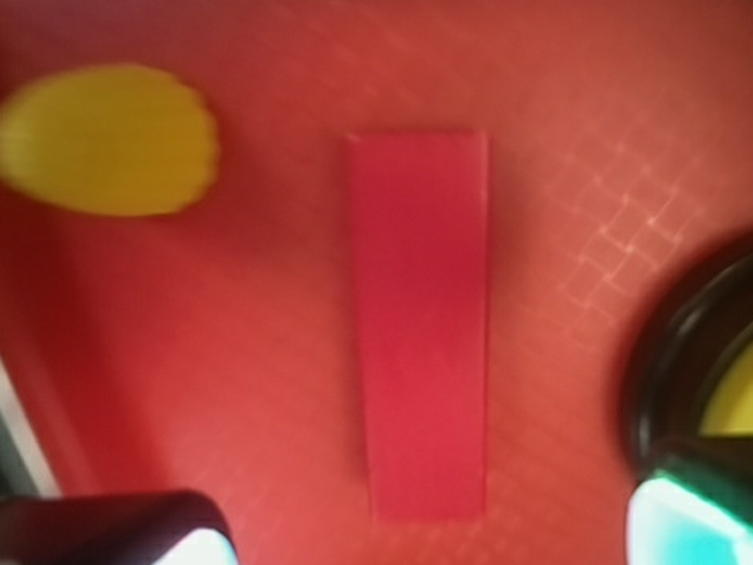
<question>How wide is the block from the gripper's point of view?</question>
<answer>2.7 centimeters</answer>
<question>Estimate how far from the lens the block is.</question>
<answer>11.2 centimeters</answer>
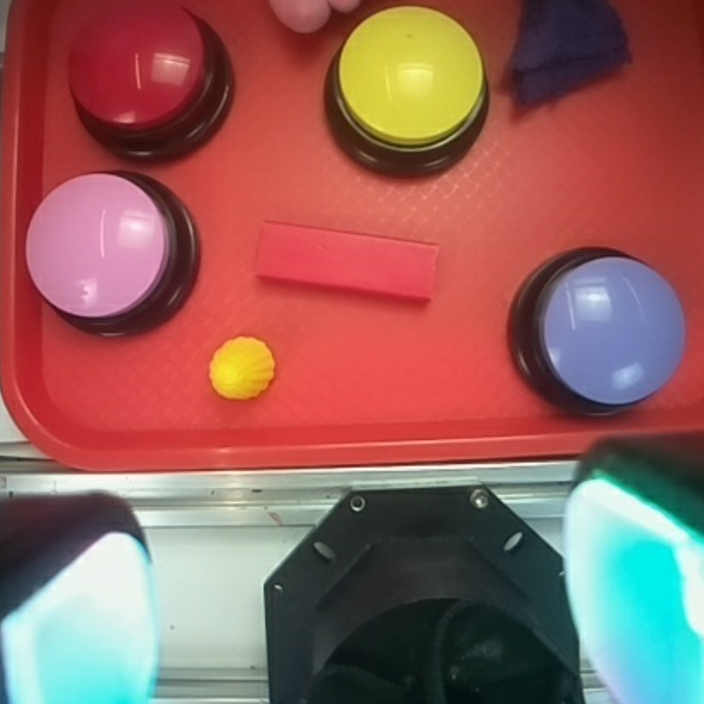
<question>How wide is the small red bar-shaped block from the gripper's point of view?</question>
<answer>2.8 centimeters</answer>
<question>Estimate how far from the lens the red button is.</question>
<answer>27.2 centimeters</answer>
